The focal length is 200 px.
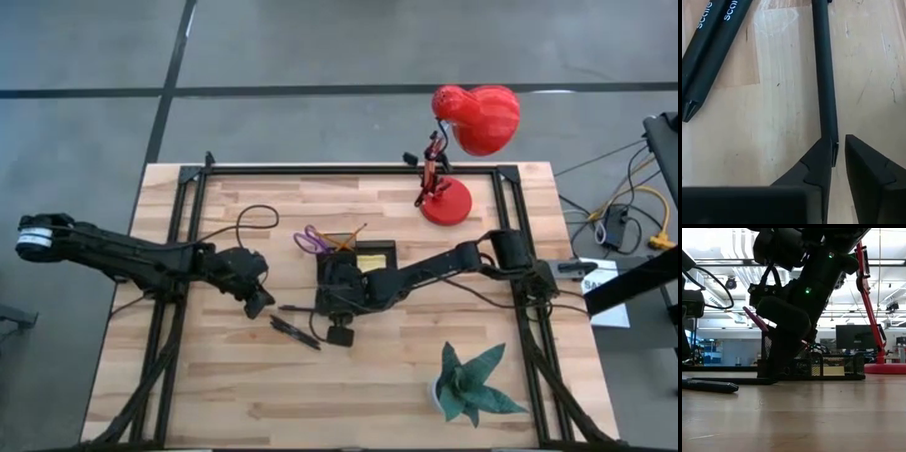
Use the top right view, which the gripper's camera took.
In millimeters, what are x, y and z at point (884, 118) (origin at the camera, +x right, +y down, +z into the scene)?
(56, 4, 118)

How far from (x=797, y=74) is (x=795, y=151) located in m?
0.05

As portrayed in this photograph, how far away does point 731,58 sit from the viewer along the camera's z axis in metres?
0.13

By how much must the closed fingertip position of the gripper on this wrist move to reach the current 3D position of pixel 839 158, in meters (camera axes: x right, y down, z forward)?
(0.001, 0.010, 0.012)

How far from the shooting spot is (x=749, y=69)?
130 mm

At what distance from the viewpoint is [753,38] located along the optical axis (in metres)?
0.13

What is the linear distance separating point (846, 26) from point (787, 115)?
6.9 cm

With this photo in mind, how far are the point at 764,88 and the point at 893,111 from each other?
81 mm

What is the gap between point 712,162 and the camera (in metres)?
0.12

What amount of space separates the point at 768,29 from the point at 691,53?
4.8cm

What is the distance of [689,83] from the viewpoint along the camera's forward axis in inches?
4.98

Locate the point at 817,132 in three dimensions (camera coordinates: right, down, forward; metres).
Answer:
(0.014, 0.013, 0.121)

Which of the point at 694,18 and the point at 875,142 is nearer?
the point at 875,142

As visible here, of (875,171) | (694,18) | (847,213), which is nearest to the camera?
(875,171)

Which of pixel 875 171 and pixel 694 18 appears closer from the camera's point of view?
pixel 875 171

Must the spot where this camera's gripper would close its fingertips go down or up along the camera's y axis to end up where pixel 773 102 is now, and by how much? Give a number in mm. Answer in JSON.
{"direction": "up", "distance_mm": 24}

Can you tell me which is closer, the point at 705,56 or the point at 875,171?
the point at 875,171

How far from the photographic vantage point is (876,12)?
5.00 inches

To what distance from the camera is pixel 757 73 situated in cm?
13.0

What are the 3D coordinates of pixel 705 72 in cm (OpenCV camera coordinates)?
(-5.1, -2.3, 12.5)

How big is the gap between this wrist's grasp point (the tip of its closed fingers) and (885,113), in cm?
3.7

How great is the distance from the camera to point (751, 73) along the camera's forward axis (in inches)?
5.12

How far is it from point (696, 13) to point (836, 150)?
4.88 inches

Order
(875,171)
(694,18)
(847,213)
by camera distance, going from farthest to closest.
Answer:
(694,18) > (847,213) > (875,171)

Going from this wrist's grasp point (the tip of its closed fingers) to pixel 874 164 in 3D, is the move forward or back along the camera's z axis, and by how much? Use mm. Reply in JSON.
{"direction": "back", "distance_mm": 39}

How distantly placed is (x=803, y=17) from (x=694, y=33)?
6.7 cm

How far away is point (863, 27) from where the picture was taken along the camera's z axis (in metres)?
0.13
